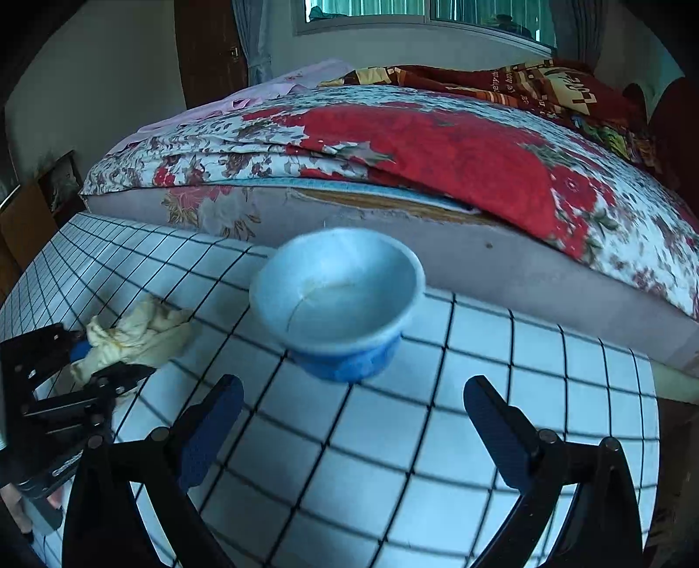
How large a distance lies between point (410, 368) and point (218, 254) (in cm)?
19.6

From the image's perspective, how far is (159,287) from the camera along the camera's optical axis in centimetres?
20.8

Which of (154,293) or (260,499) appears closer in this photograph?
(260,499)

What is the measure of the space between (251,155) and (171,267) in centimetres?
14.6

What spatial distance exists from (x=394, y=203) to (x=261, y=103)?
1.821 feet

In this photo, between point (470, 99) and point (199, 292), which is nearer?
point (199, 292)

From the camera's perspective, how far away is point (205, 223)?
0.31 meters

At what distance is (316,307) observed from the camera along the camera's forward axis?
170 mm

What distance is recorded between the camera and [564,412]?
4.55 inches

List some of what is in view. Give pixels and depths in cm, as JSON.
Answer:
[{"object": "bed", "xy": [437, 166], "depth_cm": 19.3}, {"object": "tissue", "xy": [140, 334], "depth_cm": 12.9}, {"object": "cup", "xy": [336, 301], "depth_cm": 17.0}]

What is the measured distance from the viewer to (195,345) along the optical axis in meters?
0.17

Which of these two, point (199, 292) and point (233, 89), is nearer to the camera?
point (199, 292)

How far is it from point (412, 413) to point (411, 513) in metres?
0.05

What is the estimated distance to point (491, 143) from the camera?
196 millimetres

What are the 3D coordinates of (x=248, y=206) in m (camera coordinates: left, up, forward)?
(0.115, 0.106, 0.272)

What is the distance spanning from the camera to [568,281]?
0.18 meters

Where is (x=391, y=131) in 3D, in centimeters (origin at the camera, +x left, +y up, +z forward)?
(-3.8, 16.1, 21.5)

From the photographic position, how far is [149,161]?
298 millimetres
